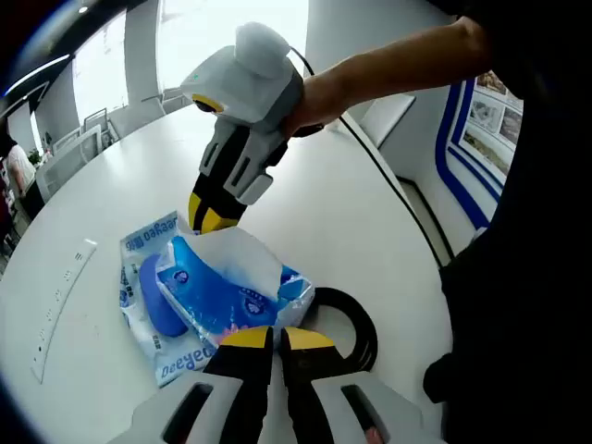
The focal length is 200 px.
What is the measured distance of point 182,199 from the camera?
0.32 m

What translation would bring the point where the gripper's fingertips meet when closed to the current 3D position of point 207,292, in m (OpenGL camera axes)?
(-0.063, 0.002, -0.027)

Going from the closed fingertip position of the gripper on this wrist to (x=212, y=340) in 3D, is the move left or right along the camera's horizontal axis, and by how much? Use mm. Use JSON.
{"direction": "left", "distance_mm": 55}

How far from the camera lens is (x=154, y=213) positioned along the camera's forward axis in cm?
29.6

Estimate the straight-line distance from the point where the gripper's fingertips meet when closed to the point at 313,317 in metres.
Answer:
0.09

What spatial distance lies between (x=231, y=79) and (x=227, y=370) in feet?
0.55

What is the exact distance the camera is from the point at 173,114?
945mm

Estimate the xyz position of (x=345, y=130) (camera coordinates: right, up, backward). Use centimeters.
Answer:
(23.7, 41.3, -67.4)

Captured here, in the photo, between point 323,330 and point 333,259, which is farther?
point 333,259

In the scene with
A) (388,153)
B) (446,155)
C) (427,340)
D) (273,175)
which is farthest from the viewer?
(388,153)

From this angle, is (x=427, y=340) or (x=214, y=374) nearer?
(x=214, y=374)

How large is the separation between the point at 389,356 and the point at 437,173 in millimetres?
2172

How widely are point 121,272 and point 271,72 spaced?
284 millimetres

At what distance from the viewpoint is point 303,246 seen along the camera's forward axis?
0.867 feet

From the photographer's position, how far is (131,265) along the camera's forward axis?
7.88 inches

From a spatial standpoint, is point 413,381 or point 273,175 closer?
point 413,381

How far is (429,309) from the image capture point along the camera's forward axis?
0.657ft

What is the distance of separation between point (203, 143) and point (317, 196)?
402mm

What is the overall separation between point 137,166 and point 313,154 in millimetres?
511

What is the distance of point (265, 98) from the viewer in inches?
4.78

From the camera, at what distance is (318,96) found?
152mm

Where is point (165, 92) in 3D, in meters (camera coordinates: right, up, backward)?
(-1.657, 1.971, -1.774)

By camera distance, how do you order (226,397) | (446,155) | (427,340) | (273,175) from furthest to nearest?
(446,155)
(273,175)
(427,340)
(226,397)

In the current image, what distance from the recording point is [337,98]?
15.5 cm

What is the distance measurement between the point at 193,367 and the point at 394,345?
208 mm

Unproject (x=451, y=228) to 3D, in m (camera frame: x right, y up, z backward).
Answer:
(1.592, 0.071, -1.382)

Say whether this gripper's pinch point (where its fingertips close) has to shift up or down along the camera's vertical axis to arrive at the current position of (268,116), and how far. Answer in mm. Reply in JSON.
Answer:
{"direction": "up", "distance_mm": 145}
